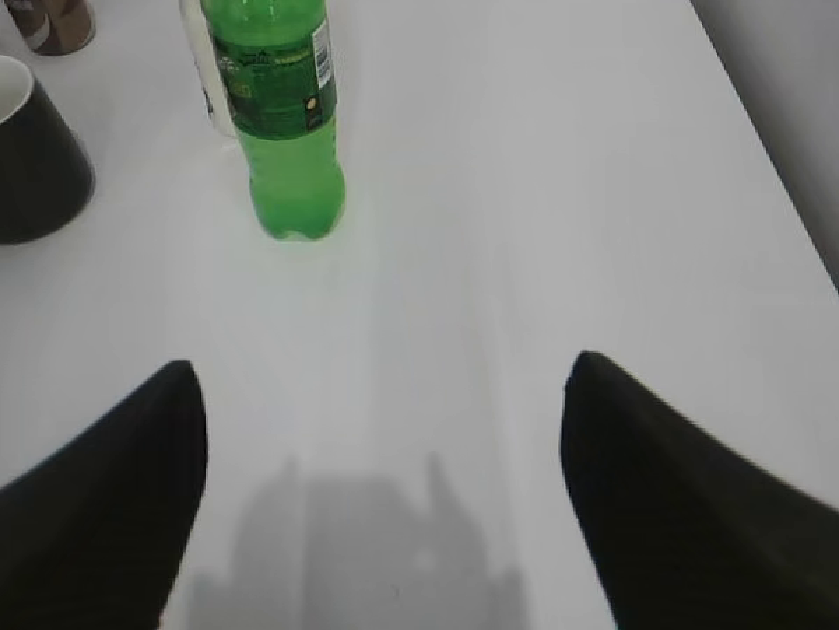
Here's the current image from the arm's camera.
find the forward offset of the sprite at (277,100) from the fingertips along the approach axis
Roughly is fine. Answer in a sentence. The fingertips would draw even with the sprite at (277,100) after a forward move of 23 centimeters.
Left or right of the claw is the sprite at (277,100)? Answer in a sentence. For alignment with the sprite at (277,100), the direction of travel is left.
